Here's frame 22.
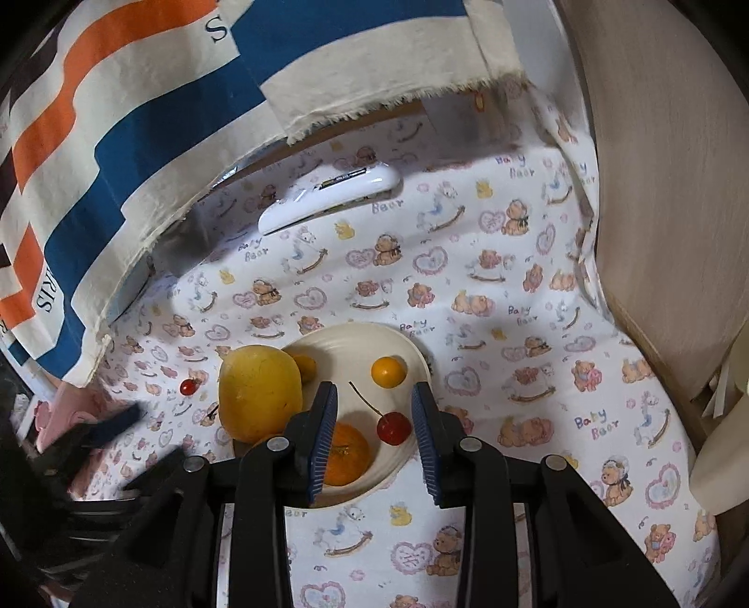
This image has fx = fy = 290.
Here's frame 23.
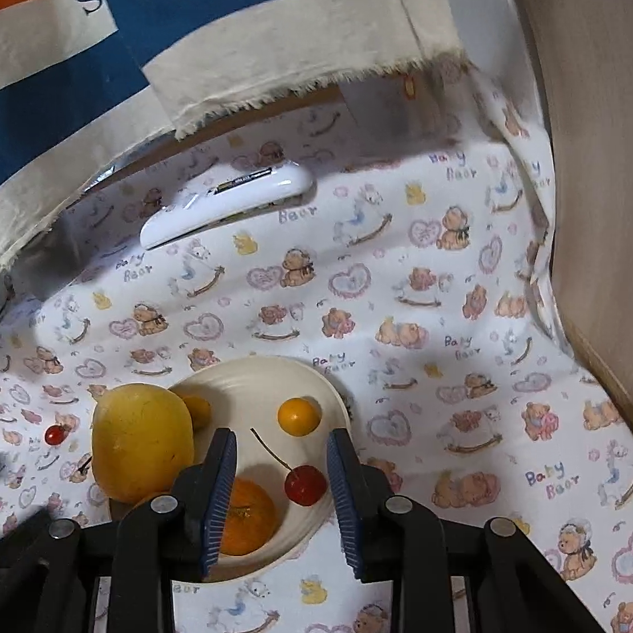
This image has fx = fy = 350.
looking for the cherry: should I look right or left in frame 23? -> left
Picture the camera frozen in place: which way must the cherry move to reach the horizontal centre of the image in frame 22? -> right
